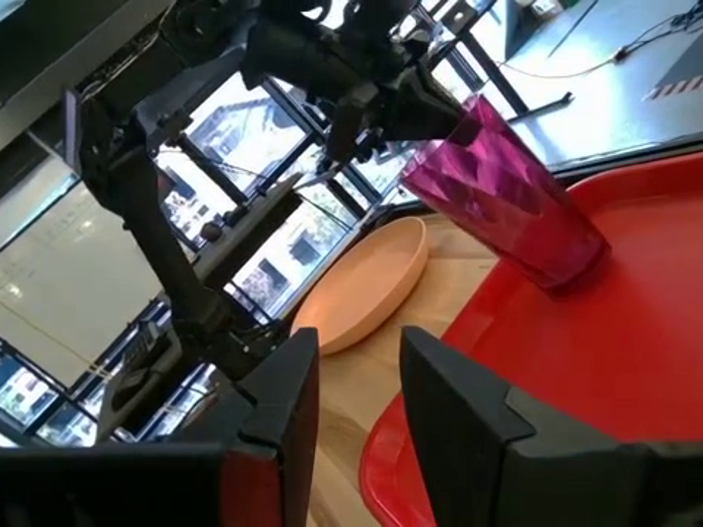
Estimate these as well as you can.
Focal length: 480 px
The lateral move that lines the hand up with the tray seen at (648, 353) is 19 centimeters to the right.
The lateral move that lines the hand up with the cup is 11 centimeters to the right.
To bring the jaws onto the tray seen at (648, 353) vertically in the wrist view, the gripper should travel 10 centimeters down.
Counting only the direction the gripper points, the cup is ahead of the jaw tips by 24 centimeters.
